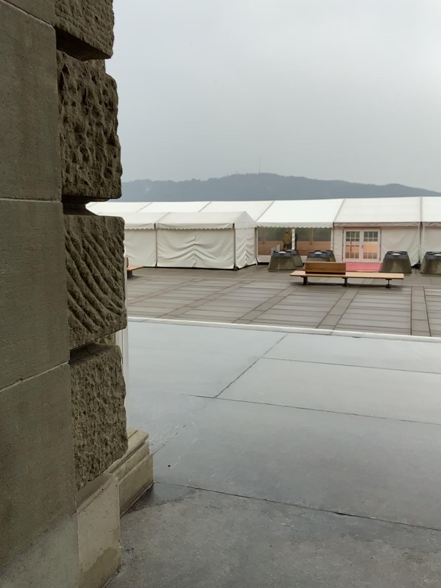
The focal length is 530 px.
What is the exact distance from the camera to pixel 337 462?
3.08m

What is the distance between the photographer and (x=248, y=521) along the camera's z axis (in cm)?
249

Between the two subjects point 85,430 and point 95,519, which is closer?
point 85,430

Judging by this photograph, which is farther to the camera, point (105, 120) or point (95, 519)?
point (95, 519)

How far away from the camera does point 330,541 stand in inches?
91.8

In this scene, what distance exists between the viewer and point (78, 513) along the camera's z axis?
6.00 feet

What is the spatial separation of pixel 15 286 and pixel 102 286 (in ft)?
1.51

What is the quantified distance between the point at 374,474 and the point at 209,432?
111 centimetres

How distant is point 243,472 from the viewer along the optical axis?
9.75 feet

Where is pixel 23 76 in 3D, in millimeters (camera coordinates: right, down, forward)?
(-542, -600, 1454)

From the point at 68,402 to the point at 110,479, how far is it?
0.51m

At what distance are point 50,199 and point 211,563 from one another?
5.19 feet

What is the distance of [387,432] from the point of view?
3.49 m

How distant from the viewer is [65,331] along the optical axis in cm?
168

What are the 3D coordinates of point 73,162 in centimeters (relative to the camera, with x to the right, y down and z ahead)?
(-48, -43, 172)

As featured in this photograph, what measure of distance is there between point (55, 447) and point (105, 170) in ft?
3.04

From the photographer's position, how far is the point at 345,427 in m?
3.59

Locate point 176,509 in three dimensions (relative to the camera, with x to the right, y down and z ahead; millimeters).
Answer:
(-213, 1054, 2607)

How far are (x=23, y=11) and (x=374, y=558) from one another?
2.35m

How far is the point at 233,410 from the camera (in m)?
3.95

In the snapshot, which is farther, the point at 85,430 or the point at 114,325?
the point at 114,325
